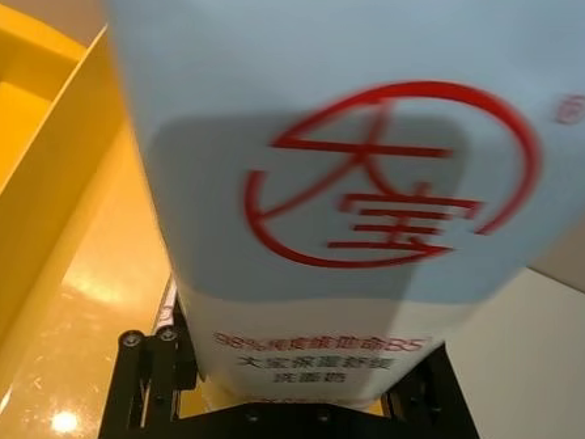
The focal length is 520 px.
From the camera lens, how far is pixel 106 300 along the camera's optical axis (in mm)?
323

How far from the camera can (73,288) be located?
318 mm

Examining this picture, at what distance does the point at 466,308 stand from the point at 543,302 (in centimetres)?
38.4

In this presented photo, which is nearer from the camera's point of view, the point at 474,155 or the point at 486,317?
the point at 474,155

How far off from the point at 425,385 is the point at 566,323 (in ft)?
1.153

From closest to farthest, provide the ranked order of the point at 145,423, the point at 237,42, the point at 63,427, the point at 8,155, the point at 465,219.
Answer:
the point at 237,42, the point at 465,219, the point at 145,423, the point at 63,427, the point at 8,155

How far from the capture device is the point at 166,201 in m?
0.068

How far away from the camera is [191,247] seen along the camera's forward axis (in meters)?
0.075

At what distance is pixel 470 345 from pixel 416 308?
1.122ft

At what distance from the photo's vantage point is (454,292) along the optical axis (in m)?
0.088

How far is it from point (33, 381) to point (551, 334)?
0.384m

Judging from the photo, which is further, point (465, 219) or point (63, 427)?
point (63, 427)

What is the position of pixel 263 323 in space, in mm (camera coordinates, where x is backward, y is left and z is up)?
(-92, 5, -18)

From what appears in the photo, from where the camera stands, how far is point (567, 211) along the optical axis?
73 mm

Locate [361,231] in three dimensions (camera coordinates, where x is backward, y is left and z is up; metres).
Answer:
(-0.072, -0.009, -0.002)

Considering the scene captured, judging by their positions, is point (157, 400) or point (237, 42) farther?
point (157, 400)

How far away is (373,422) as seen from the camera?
0.122m

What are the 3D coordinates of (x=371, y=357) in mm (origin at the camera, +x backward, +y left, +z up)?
(-106, -16, -27)

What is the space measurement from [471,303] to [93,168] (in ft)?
0.957

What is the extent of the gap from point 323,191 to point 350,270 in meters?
0.018

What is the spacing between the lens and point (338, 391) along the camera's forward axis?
12.1 cm

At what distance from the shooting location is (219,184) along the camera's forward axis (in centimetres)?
6.4

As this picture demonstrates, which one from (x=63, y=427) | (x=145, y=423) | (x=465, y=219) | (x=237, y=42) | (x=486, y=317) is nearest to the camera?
(x=237, y=42)
